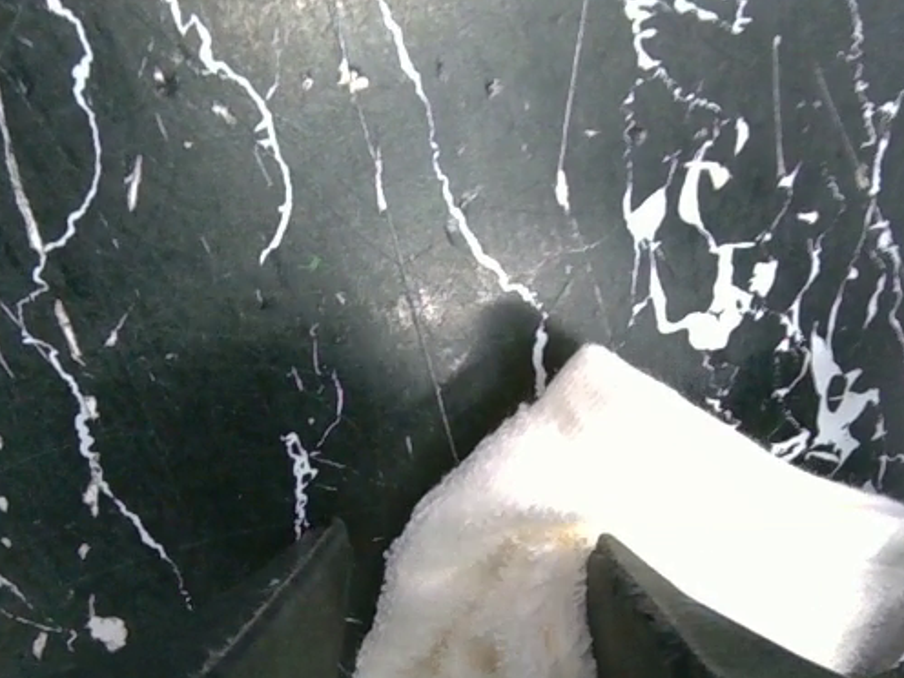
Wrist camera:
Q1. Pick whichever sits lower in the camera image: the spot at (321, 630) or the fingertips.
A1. the spot at (321, 630)

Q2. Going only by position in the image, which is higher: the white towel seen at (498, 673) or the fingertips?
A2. the fingertips

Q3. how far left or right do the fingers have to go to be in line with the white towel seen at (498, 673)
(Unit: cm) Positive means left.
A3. -0.6

